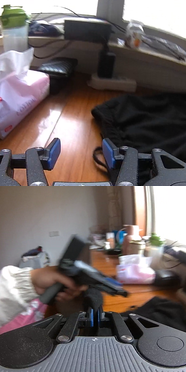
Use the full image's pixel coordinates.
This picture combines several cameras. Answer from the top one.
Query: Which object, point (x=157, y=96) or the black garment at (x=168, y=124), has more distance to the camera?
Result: point (x=157, y=96)
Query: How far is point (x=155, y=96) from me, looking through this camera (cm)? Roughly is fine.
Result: about 39 cm
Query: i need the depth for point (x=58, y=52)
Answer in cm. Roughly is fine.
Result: about 43 cm
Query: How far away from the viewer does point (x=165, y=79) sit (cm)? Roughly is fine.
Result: about 45 cm
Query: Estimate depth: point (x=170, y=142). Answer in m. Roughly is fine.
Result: about 0.24 m
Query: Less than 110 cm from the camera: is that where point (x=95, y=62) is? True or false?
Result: true
